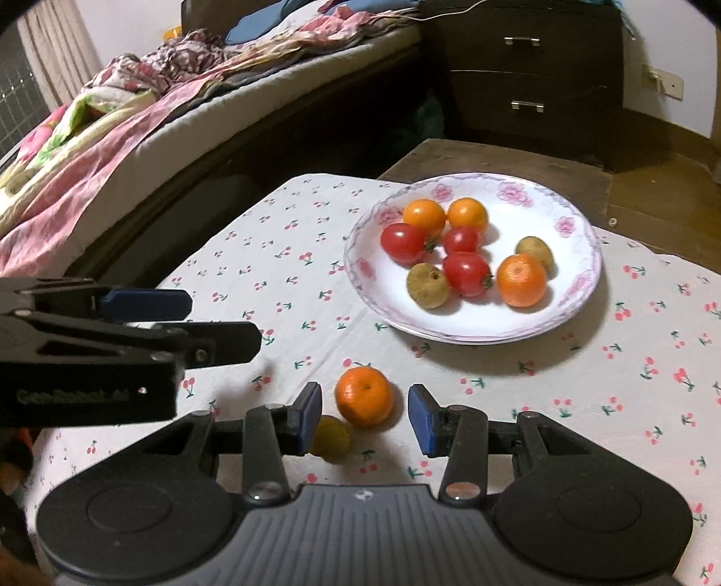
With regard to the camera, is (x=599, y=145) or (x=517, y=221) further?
(x=599, y=145)

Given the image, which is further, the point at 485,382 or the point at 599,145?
the point at 599,145

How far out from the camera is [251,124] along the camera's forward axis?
16.84 inches

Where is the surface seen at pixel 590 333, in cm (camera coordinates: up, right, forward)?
(-1.3, 14.9, 18.6)

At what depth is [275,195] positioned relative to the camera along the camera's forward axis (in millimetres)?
411

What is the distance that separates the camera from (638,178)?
2.211 feet

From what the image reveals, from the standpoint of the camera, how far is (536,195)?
0.805 feet

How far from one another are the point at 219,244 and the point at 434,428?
1.129ft

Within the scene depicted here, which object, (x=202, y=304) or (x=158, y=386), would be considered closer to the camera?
(x=158, y=386)

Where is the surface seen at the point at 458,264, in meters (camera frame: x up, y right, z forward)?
(0.032, 0.062, 0.213)

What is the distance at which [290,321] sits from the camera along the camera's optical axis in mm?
257

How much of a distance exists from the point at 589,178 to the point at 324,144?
1.477ft

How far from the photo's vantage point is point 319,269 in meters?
0.291

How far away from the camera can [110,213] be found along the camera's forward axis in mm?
296

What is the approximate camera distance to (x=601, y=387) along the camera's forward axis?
161 millimetres

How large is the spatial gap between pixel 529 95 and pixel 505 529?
100.9 centimetres

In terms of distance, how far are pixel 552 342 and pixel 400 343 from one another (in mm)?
101

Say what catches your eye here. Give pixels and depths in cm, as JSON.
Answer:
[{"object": "small yellowish fruit", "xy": [332, 440], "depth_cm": 16.7}, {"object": "bench", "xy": [631, 361], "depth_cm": 16.2}, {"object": "bed", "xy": [182, 121], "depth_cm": 33.3}, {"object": "loose orange", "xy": [364, 396], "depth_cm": 16.6}, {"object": "flowered plate", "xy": [581, 289], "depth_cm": 17.4}]
